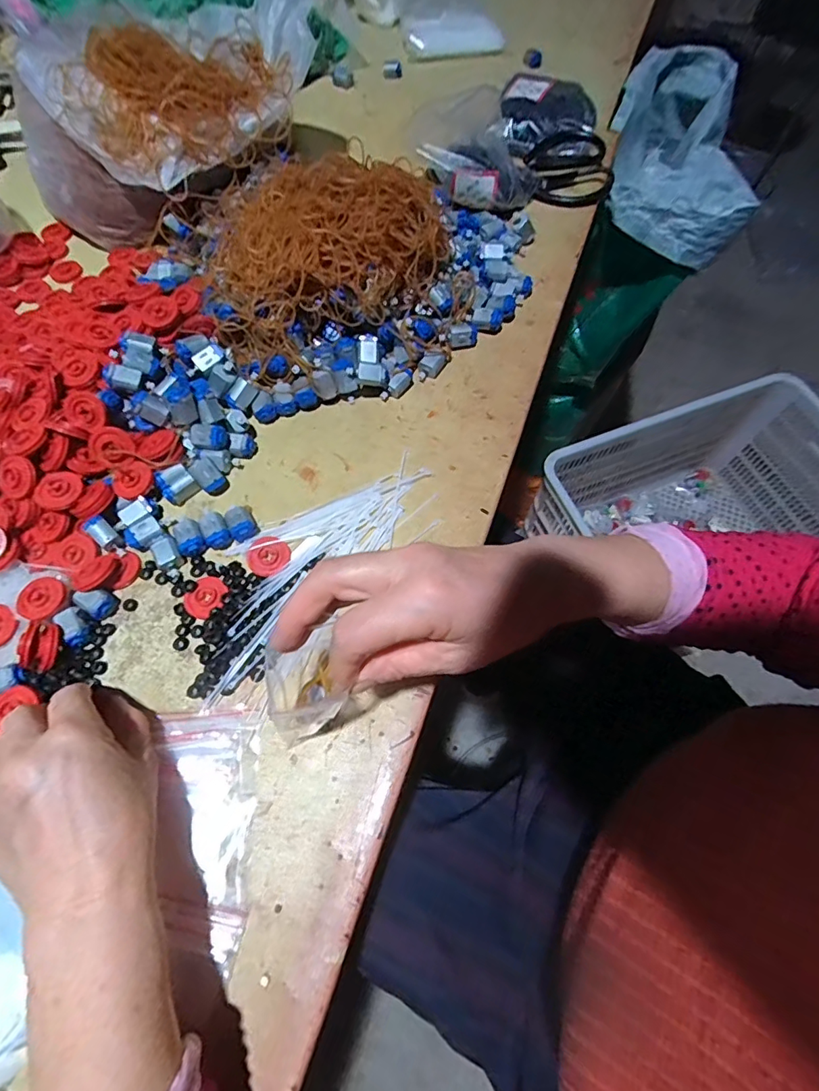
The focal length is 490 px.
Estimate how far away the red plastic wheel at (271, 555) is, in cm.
38.4
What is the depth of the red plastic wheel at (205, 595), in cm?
37.2
